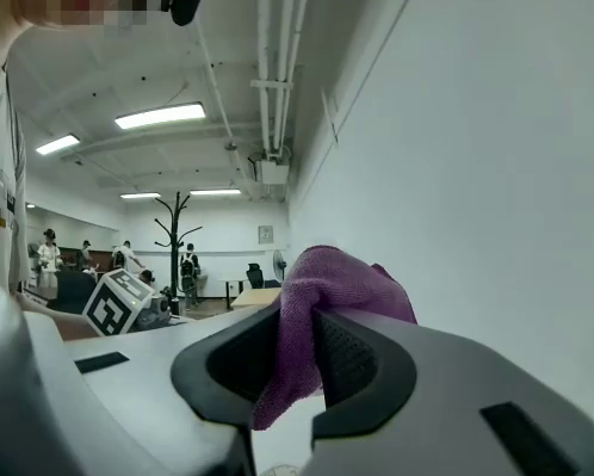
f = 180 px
1. Measure the straight-line distance from the point at 311,93 to the point at 415,310. (Unit: m) Reply in plain English.
The direct distance between the point at 311,93 and the point at 415,310 works out to 2.35 meters.
2. Find out if the point at 302,45 is farther than 2.6 meters from the camera
Answer yes or no.
no
3. what's the real distance the point near 323,300 to the point at 327,129
(Unit: m) Reply in plain English.
As the crow flies, the point near 323,300 to the point at 327,129 is 1.73 meters.
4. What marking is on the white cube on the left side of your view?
It has black-and-white square marker patterns on its faces.
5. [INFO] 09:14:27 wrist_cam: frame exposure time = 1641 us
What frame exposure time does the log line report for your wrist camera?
1641 us
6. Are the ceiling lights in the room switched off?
No, they are lit.
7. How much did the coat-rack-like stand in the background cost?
I can't tell from the photo.
